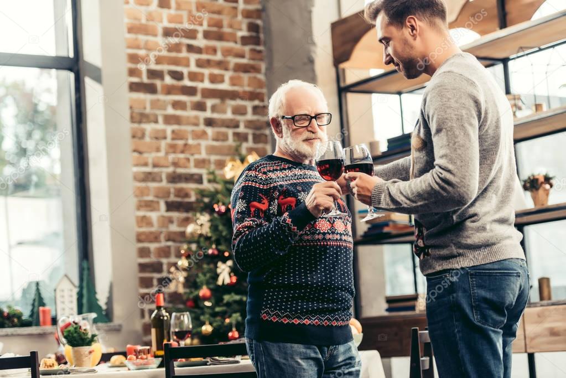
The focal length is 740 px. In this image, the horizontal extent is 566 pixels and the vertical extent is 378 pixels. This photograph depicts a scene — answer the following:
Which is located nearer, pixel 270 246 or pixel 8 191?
pixel 270 246

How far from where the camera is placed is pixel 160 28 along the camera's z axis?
16.8 feet

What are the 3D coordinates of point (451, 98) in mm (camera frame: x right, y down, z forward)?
(356, -190, 1563)

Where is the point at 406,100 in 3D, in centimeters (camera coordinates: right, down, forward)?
(81, -58, 484)

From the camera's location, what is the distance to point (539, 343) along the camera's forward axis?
3428mm

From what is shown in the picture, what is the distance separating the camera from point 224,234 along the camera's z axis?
14.3ft

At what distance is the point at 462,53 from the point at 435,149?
0.86 feet

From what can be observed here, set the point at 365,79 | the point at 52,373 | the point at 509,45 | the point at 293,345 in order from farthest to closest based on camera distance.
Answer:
the point at 365,79 > the point at 509,45 > the point at 52,373 > the point at 293,345

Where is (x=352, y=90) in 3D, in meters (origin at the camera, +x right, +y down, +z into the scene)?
(0.46, -0.65, 4.88)

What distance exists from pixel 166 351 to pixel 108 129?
2951 mm

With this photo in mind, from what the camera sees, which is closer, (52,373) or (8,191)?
(52,373)

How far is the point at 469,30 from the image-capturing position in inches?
164

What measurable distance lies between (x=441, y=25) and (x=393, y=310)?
297 centimetres

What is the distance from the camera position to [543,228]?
403 centimetres

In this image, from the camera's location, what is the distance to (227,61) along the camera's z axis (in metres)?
5.34

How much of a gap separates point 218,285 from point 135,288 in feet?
2.41

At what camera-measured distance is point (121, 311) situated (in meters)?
4.77

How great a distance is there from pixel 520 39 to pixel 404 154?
0.95 meters

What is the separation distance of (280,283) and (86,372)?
2.84 ft

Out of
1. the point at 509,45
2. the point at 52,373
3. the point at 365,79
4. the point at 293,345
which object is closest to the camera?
the point at 293,345

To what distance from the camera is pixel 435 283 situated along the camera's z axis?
1.62 m

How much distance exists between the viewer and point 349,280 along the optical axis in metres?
2.00
